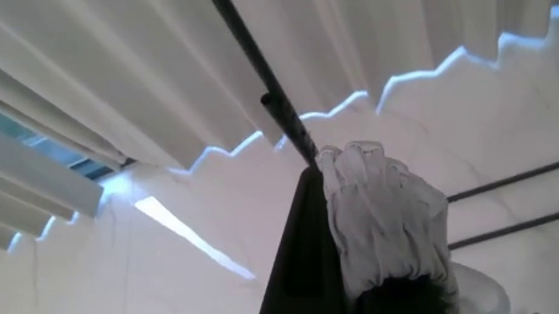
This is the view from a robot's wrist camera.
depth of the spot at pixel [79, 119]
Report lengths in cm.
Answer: 152.1
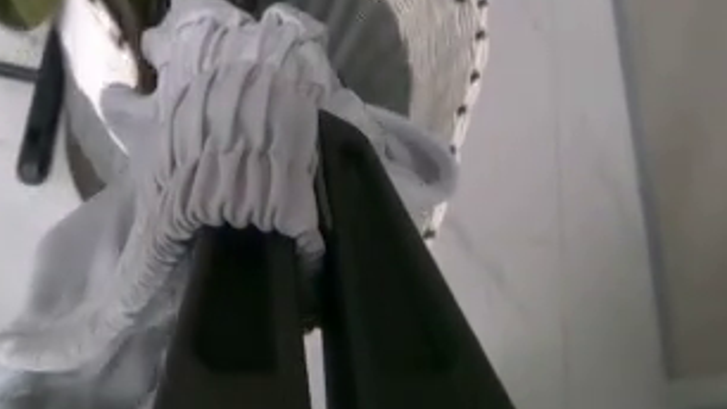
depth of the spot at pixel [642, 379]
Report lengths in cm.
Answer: 114.6
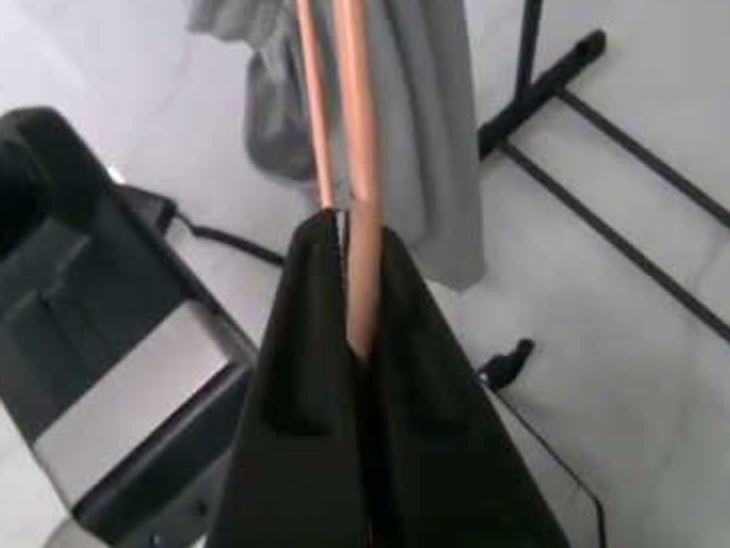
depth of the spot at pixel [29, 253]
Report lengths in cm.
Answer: 42.7
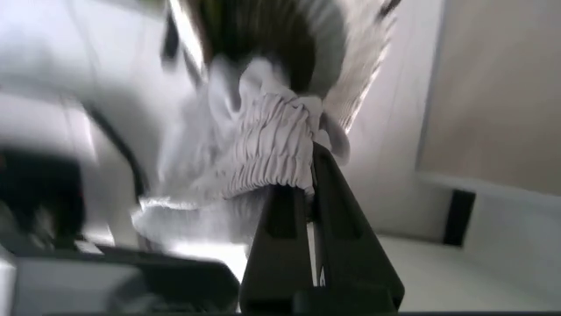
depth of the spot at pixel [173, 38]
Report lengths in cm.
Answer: 76.0
